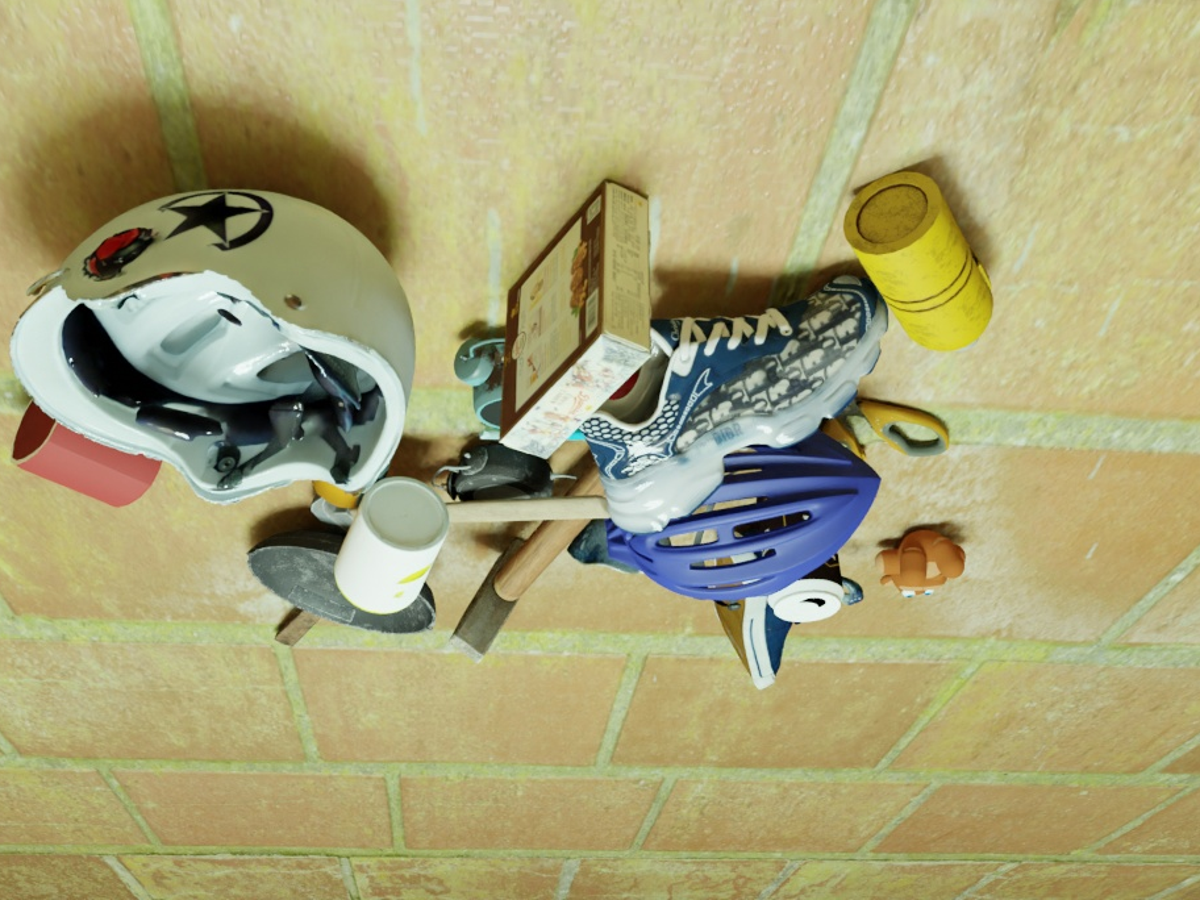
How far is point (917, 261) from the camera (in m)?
0.845
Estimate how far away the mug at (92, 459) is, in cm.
104.6
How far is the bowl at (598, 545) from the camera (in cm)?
119.3
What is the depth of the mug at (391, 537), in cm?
108.4
